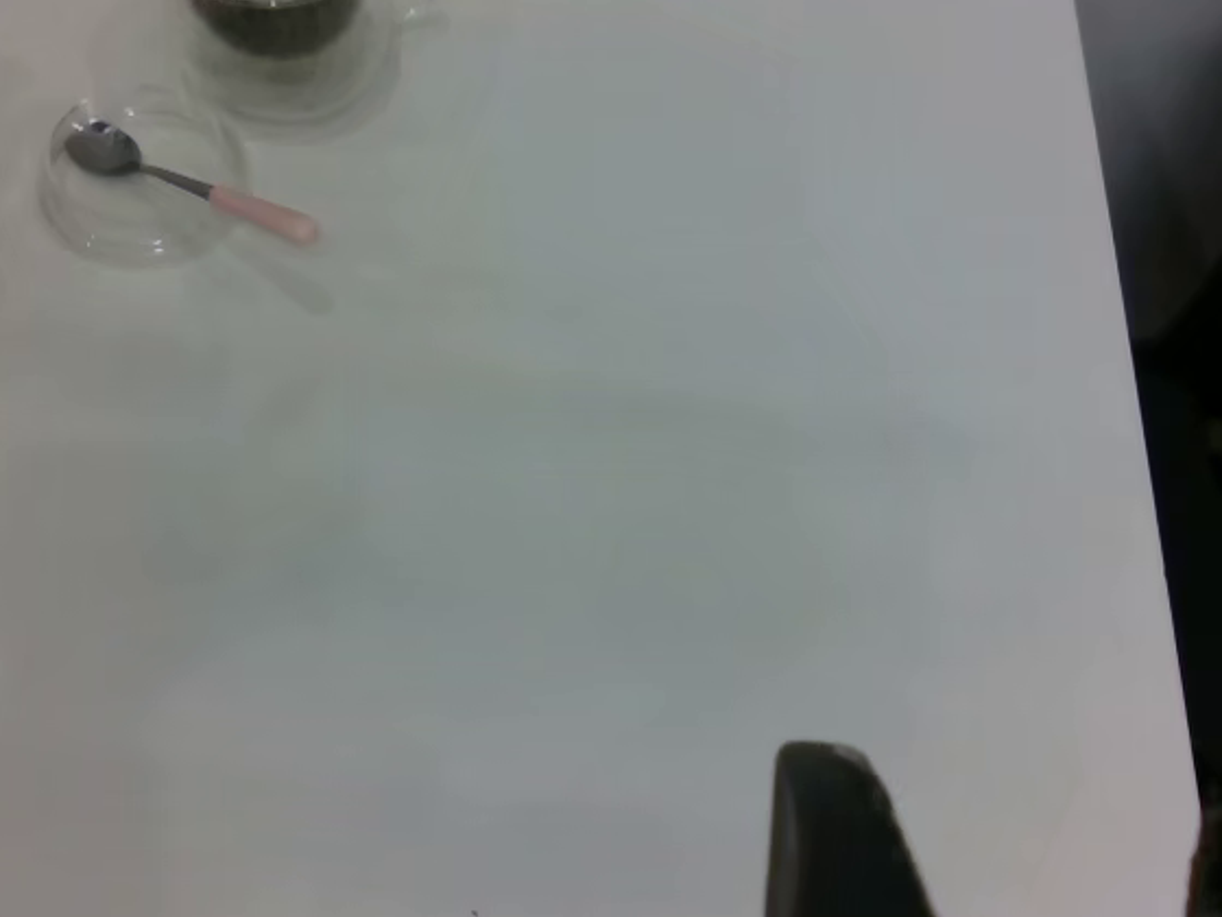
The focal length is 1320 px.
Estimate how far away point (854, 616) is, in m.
0.50
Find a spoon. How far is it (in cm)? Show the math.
Location: (103, 149)
Edges: (73, 136), (307, 243)
Size in pixels = sqrt((307 - 73)^2 + (243 - 136)^2) = 257 px
Actual size: about 11.3 cm
Depth = focal length * actual size / size in pixels = 1320 * 11.3 / 257 = 58.0 cm
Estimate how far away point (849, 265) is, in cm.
57.8
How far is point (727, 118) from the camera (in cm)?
61.3
